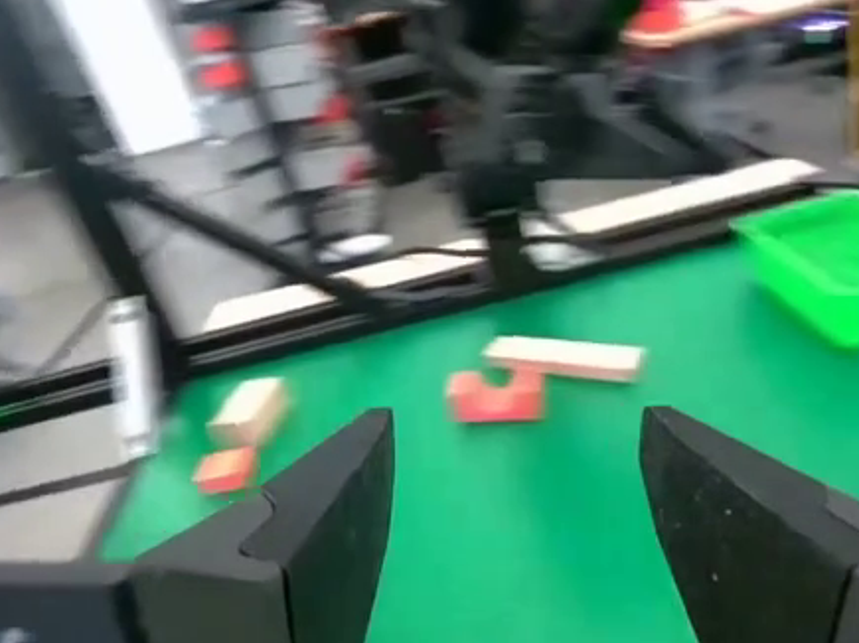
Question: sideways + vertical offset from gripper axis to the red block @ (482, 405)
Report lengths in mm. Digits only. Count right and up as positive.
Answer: [12, -170]

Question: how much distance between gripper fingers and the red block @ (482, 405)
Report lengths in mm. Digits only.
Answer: 371

